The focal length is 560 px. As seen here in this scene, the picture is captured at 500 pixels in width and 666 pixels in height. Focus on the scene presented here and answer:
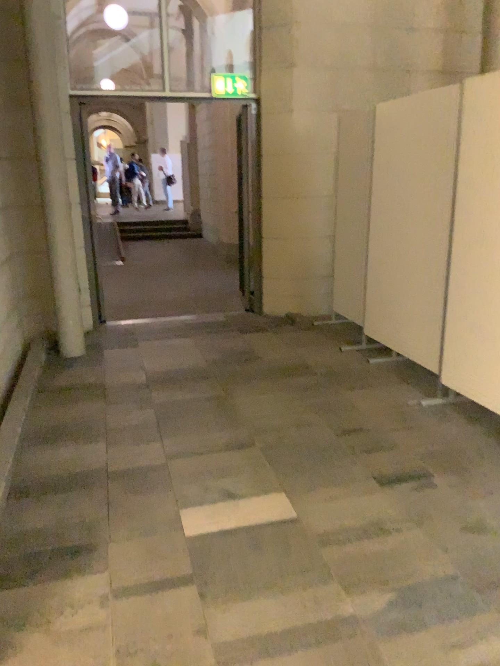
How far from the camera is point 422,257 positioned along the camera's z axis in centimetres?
375

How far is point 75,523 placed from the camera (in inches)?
95.0

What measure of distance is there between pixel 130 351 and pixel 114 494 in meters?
2.24

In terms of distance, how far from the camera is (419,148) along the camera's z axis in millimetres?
3691

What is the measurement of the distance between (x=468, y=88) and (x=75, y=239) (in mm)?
3081

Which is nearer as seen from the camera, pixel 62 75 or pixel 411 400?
pixel 411 400

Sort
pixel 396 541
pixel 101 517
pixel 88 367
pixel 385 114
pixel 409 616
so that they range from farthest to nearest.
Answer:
1. pixel 88 367
2. pixel 385 114
3. pixel 101 517
4. pixel 396 541
5. pixel 409 616

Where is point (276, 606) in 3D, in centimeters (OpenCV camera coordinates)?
(9, 97, 192)

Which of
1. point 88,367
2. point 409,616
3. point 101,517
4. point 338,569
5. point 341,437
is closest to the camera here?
point 409,616

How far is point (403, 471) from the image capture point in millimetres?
2781

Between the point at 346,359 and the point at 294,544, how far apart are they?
2.36 metres

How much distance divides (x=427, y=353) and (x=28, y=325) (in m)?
3.23

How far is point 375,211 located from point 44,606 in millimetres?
3485

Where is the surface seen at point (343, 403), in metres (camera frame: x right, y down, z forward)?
(0.62, 0.51, 3.62)

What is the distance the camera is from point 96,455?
3.00 meters

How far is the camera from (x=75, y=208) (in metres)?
4.48

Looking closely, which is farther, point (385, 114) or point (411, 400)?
point (385, 114)

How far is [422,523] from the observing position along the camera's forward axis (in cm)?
236

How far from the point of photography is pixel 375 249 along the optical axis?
4410 millimetres

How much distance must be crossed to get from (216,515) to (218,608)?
0.55m

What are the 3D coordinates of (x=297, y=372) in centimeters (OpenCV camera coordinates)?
(36, 35, 419)

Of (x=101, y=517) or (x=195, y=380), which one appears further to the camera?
(x=195, y=380)

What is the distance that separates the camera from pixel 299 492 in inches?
103
